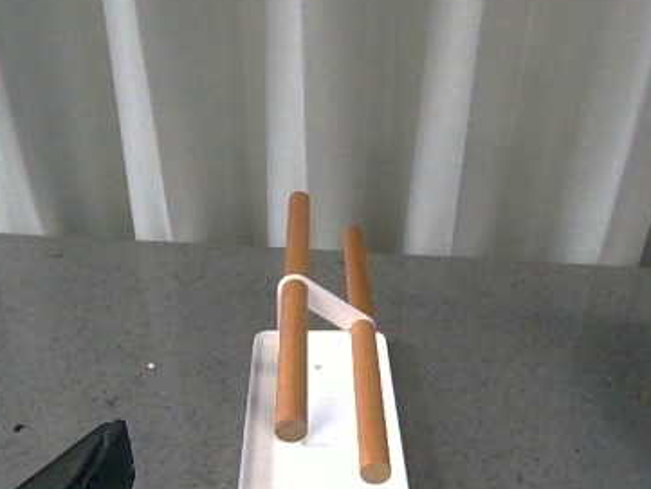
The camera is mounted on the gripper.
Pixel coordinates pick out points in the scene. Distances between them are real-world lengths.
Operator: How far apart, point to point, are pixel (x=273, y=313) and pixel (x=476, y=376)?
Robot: 18.7 centimetres
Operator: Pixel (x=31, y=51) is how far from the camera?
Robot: 68.0 centimetres
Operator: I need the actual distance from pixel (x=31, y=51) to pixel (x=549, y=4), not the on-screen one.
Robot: 46.5 centimetres
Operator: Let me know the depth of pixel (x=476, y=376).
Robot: 56.2 centimetres
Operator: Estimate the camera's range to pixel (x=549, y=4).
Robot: 62.9 centimetres
